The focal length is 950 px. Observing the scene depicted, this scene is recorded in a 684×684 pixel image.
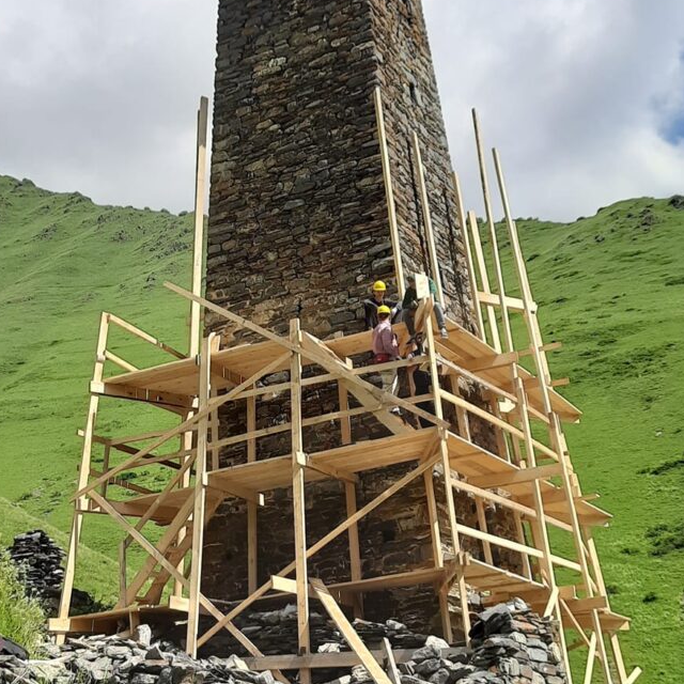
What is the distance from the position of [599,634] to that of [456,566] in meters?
3.46

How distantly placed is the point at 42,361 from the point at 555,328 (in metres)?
30.0

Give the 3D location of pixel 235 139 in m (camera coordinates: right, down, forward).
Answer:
(-1.75, -3.33, 15.44)

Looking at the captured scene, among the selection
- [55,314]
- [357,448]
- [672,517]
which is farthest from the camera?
[55,314]

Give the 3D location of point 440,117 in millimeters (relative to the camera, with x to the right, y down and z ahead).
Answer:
(1796, -4099, 17272)

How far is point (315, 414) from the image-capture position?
1300 centimetres

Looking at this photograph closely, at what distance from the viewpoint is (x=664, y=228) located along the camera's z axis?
5638 cm

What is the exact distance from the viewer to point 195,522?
11.5 meters

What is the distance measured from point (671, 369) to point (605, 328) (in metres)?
6.72

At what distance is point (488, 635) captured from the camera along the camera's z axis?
9.43 m

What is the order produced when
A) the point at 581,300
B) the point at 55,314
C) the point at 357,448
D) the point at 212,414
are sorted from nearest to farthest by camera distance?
the point at 357,448 → the point at 212,414 → the point at 581,300 → the point at 55,314

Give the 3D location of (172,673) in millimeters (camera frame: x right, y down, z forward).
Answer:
(-1462, 2855, 8223)

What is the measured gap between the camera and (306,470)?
1213 cm

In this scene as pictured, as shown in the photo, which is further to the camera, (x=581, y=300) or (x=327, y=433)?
(x=581, y=300)

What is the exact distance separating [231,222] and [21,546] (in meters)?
9.05

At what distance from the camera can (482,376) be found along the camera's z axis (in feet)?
47.2

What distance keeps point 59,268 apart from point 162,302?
21.0 m

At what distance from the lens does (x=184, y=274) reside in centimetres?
6548

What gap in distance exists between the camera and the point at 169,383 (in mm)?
13783

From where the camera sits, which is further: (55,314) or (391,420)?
(55,314)

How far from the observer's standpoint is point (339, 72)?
1506 centimetres

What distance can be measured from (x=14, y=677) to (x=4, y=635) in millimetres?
1263

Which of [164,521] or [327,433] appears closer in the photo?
[327,433]
